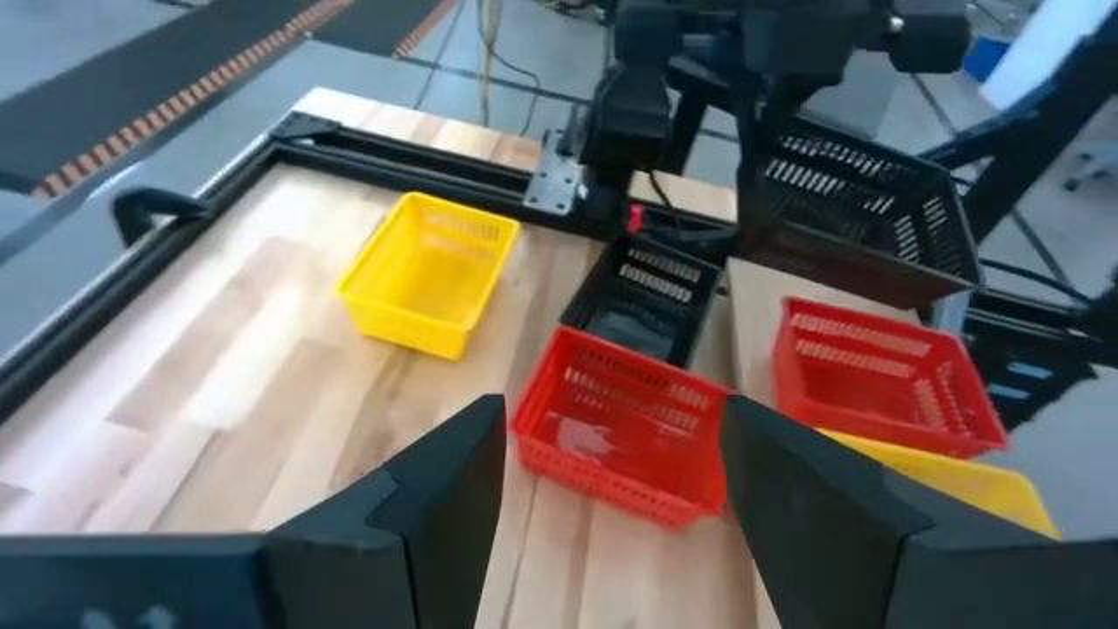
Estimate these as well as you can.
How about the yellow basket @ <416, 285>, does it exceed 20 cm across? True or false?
False

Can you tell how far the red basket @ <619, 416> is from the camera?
47.4 cm

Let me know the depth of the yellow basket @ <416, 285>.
53.7 cm

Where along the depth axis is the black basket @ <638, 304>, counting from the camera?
57.4 cm

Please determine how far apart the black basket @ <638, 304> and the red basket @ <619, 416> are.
14.2 cm

